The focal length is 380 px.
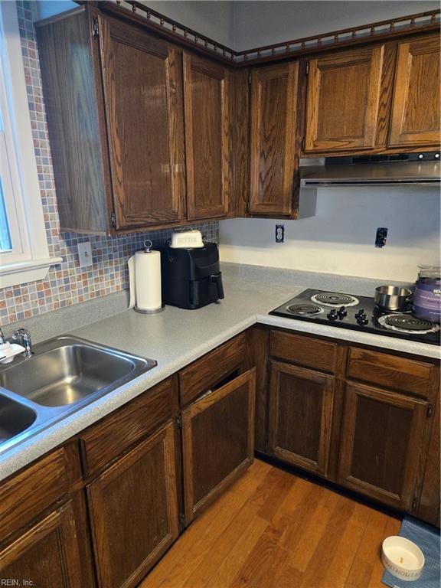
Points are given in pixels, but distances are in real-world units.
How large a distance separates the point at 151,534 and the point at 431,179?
1776 mm

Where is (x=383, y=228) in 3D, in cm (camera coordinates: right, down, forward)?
(88, -35, 204)

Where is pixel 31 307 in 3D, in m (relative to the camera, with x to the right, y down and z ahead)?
(-0.77, 0.05, 1.55)

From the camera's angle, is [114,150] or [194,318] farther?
[194,318]

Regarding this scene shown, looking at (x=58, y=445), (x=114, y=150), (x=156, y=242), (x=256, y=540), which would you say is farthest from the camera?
(x=156, y=242)

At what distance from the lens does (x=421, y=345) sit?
1.54 meters

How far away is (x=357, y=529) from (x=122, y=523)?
111 centimetres

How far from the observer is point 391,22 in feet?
5.38

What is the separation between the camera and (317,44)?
1.84 meters

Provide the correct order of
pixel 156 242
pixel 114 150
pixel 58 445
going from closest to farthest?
pixel 58 445, pixel 114 150, pixel 156 242

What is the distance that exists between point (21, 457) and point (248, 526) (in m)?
1.24

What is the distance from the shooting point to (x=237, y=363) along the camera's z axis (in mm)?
1827

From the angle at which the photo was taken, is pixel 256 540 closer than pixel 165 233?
Yes

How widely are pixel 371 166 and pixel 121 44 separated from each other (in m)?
1.17

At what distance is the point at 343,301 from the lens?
2.07m

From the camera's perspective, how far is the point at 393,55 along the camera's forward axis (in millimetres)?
1612

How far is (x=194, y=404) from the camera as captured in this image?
1543 mm

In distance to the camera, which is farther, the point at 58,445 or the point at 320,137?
the point at 320,137

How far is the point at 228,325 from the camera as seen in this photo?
1739 millimetres

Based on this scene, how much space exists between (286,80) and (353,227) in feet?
2.76

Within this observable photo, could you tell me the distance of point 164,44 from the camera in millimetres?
1558

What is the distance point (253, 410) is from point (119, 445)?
86 cm

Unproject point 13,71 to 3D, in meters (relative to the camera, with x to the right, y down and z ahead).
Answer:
(-0.75, -0.81, 1.38)
